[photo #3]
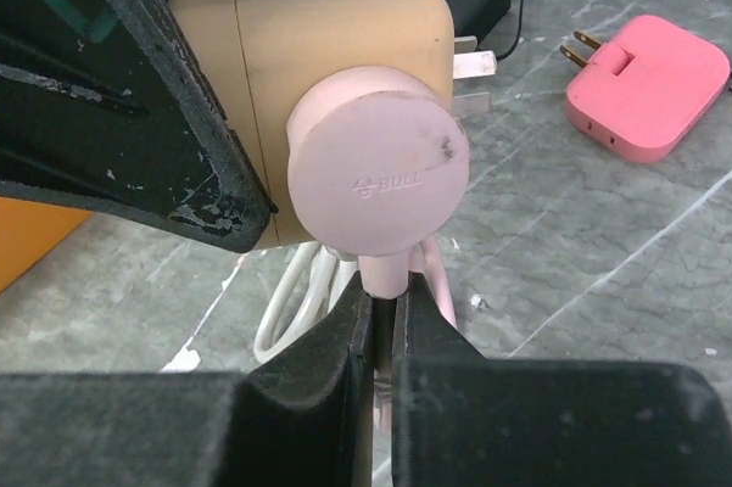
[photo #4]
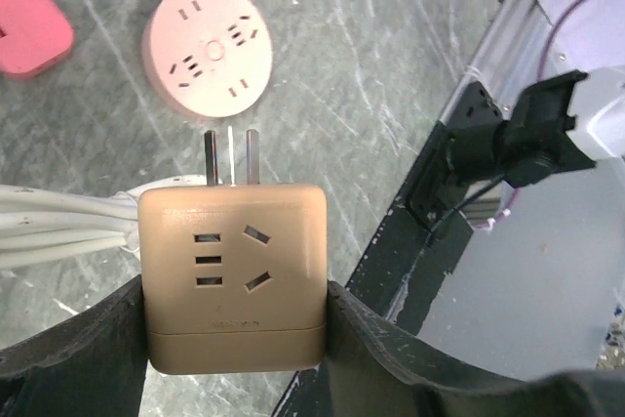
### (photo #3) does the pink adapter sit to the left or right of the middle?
right

